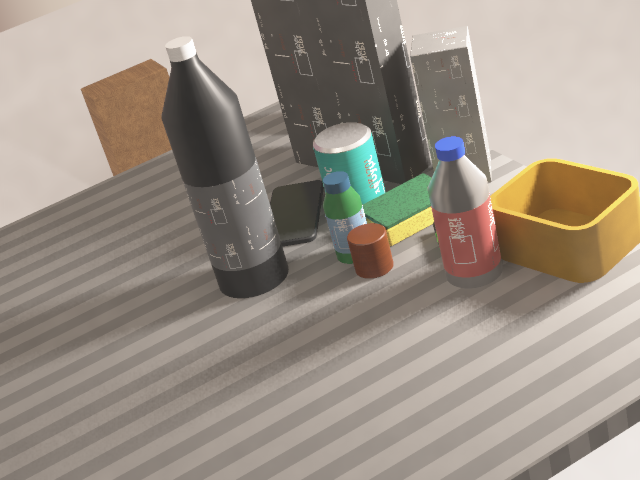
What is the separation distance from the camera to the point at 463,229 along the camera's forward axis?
3.953 ft

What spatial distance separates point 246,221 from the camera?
4.216 ft

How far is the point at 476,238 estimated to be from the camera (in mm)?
1212

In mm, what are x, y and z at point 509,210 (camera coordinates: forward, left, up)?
(1234, -208, 32)

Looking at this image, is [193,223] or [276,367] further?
[193,223]

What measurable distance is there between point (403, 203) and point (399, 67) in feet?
0.578

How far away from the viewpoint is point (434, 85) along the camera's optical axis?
136.4cm

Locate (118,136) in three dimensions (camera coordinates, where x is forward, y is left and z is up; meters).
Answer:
(3.503, 0.627, 0.322)

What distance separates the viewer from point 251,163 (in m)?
1.272

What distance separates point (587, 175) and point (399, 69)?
0.284m

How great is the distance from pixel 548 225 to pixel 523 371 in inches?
6.80

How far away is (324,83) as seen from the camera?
1.469 meters

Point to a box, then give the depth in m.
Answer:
(450, 93), 1.368 m

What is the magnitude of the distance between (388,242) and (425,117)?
0.183 metres

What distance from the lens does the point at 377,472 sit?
3.401ft

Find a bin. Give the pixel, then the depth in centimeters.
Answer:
(567, 205), 132.3 centimeters

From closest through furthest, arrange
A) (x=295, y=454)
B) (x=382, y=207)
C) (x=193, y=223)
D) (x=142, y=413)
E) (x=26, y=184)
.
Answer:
(x=295, y=454) < (x=142, y=413) < (x=382, y=207) < (x=193, y=223) < (x=26, y=184)

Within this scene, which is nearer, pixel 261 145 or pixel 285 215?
pixel 285 215

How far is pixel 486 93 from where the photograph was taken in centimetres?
374.4
